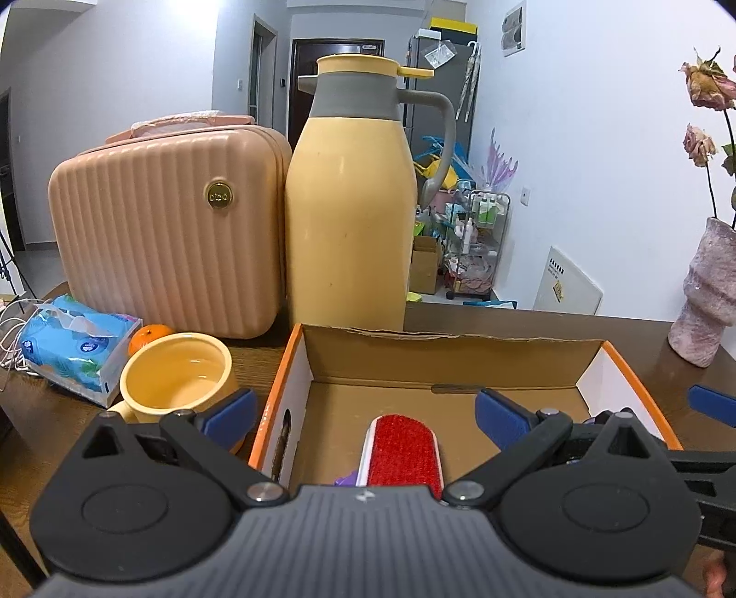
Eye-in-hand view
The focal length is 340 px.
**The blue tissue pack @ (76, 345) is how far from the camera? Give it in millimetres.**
About 252 millimetres from the camera.

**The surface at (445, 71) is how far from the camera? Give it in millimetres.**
About 2252 millimetres from the camera.

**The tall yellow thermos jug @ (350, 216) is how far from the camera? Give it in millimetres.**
About 309 millimetres from the camera.

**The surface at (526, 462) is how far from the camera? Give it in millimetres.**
About 68 millimetres from the camera.

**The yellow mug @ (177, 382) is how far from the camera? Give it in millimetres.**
About 272 millimetres from the camera.

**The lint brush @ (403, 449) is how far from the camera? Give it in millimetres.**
About 223 millimetres from the camera.

